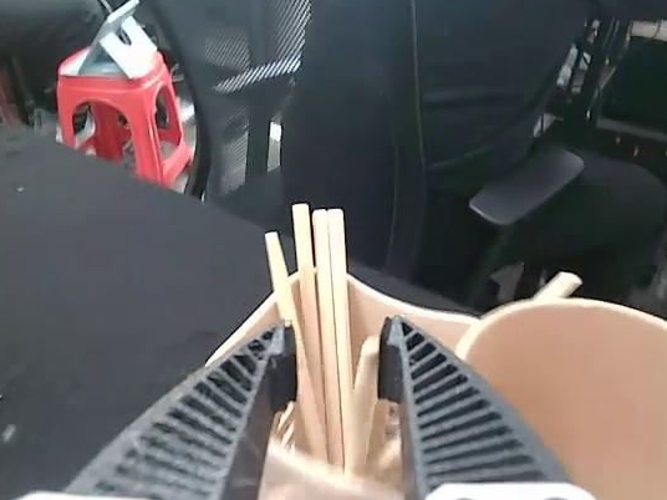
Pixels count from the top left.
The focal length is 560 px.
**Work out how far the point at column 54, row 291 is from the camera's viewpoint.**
16.7 inches

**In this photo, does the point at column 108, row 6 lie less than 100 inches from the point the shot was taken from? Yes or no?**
yes

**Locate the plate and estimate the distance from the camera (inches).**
not in the image

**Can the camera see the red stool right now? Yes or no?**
yes

